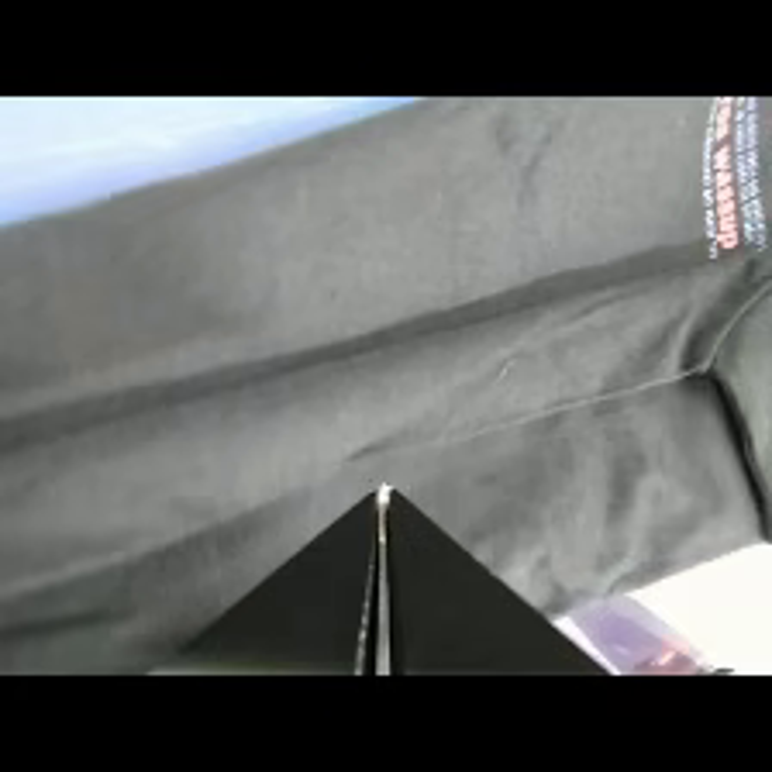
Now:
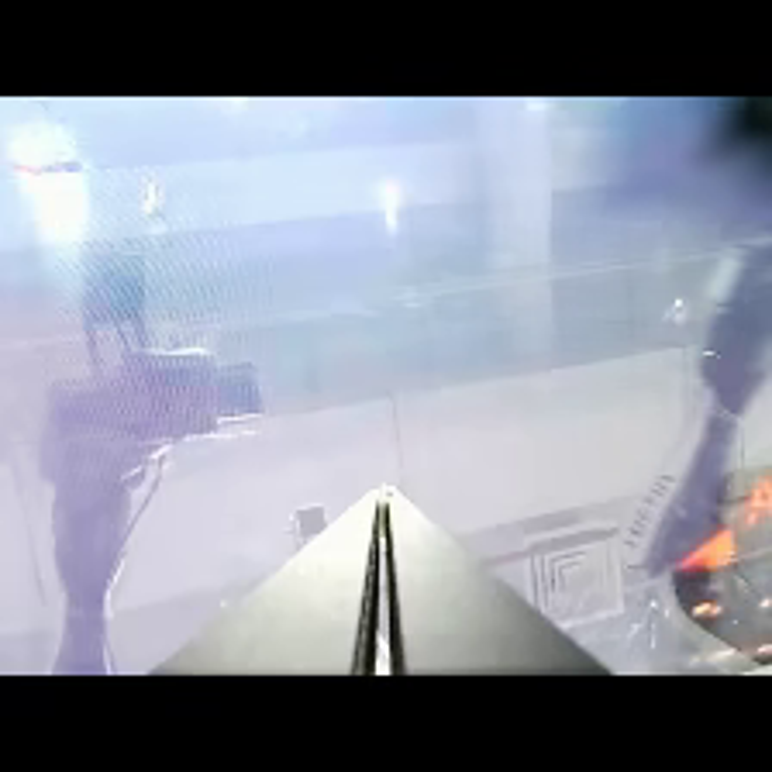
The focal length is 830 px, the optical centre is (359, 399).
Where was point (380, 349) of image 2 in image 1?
out of view
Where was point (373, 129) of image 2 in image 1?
out of view
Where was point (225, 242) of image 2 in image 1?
out of view
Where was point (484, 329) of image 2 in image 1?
out of view
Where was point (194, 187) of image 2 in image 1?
out of view
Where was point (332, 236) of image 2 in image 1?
out of view
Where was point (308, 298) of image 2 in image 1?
out of view
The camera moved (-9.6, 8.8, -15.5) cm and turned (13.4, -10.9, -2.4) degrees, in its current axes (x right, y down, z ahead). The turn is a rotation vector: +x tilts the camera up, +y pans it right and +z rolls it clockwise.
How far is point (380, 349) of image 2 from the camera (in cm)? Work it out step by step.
Same point in image 1: out of view, so can't triangulate
Estimated depth: about 31.4 cm
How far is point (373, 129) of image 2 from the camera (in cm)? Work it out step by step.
Same point in image 1: out of view, so can't triangulate
Estimated depth: about 29.9 cm
